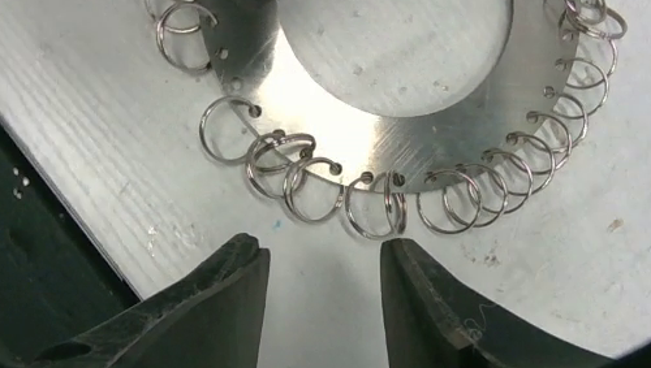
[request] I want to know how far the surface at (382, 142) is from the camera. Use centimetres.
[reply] It's 20.2 cm away.
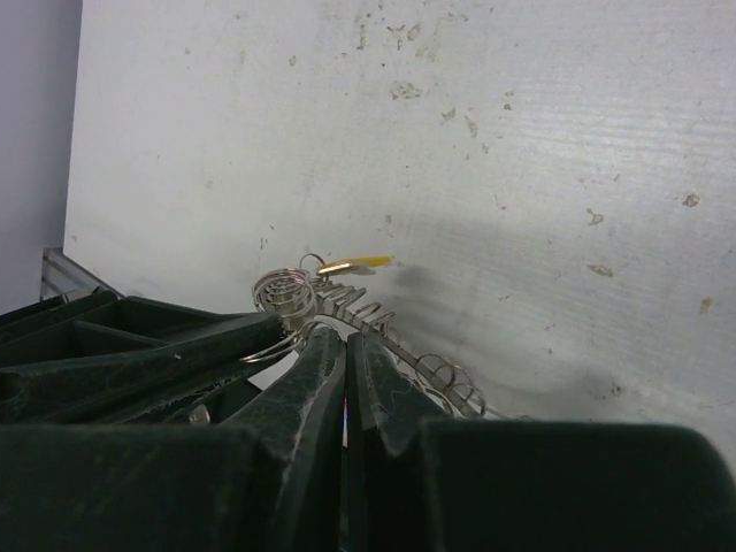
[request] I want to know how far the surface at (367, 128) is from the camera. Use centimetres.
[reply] It's 30.7 cm away.
